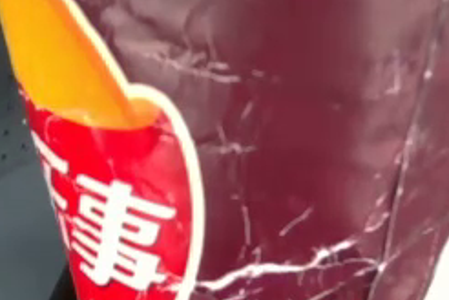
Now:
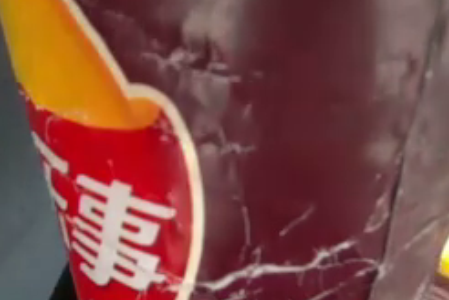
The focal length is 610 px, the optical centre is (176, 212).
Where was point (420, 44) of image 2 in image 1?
on the gripper
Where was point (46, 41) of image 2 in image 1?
on the gripper
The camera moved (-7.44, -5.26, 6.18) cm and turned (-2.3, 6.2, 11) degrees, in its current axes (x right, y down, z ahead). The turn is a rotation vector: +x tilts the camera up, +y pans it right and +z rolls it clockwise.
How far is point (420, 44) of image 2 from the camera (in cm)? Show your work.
Match in image 1: it moves with the camera, so can't triangulate
Estimated depth ≈ 4.7 cm
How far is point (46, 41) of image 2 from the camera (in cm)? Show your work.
Match in image 1: it moves with the camera, so can't triangulate
Estimated depth ≈ 5.1 cm
